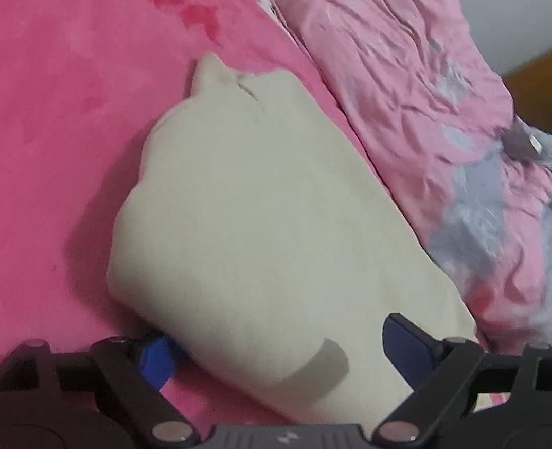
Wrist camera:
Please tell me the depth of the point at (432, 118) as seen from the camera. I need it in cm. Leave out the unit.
60.9
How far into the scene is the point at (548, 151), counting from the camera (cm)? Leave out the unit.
71.2
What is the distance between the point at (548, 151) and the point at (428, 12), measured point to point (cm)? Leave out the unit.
41.6
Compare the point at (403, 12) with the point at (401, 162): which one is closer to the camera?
point at (401, 162)
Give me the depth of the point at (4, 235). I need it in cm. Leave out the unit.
9.9
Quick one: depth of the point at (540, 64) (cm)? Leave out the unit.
181.9
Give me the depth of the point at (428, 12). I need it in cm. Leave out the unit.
67.0
